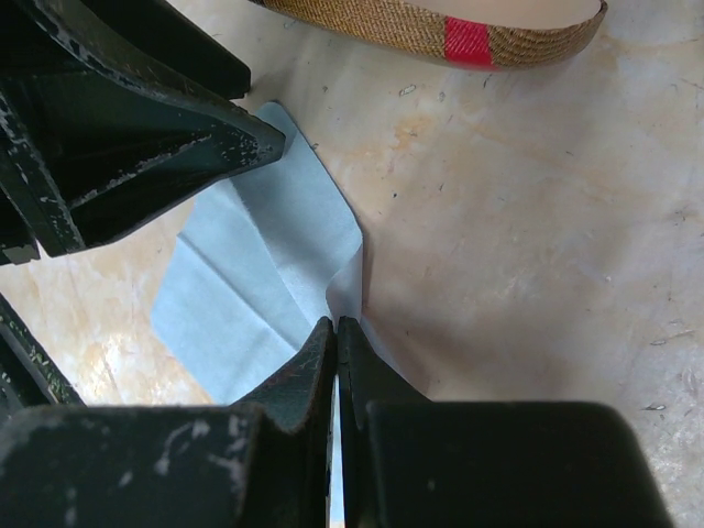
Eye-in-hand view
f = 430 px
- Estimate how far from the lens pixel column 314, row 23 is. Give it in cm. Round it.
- Approximately 11 centimeters.
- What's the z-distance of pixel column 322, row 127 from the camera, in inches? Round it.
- 7 inches or so.
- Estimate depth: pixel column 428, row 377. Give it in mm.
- Its depth is about 144 millimeters.
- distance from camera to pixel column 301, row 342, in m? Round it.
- It's 0.17 meters away.
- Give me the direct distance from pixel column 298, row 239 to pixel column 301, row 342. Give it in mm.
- Somewhere around 40 millimeters.
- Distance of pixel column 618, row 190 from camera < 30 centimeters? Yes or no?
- Yes
